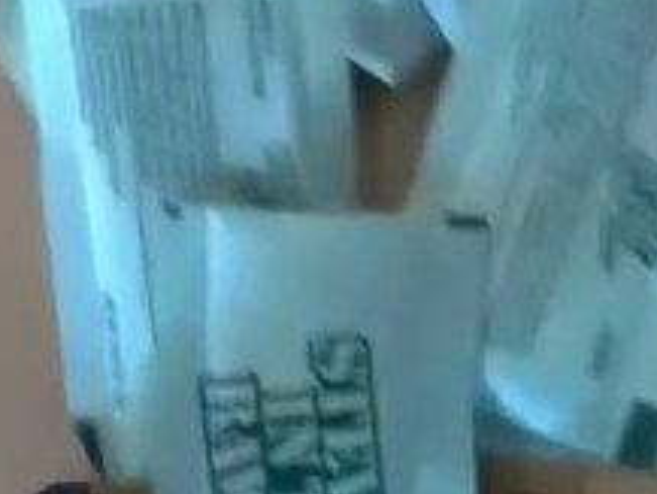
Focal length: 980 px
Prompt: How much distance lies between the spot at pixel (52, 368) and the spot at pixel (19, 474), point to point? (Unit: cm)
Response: 1.2

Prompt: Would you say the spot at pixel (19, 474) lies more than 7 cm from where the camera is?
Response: yes

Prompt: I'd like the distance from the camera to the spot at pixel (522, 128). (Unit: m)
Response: 0.109

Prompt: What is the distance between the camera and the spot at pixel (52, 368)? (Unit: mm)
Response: 106

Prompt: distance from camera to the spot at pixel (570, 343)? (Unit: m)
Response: 0.109

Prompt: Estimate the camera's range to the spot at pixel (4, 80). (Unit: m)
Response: 0.110

